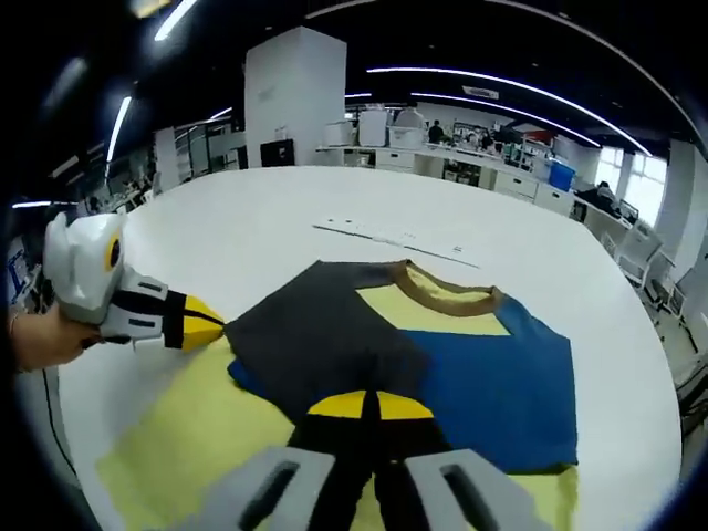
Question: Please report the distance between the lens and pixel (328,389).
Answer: 0.160 metres

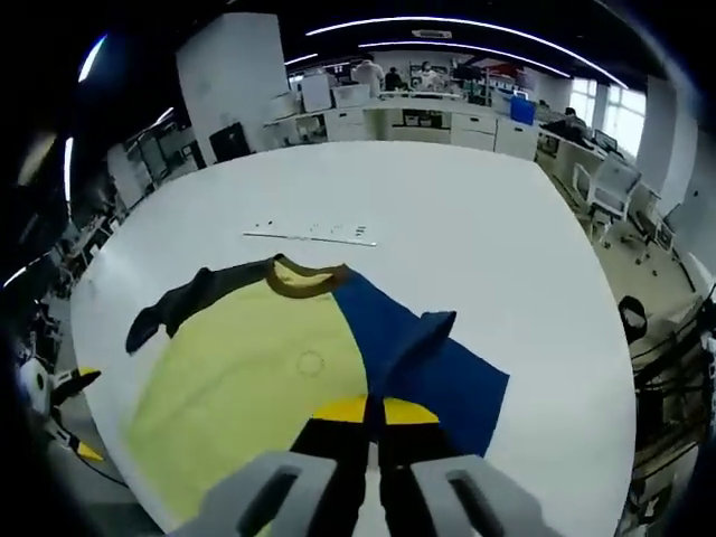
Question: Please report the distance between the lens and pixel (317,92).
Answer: 1.629 metres

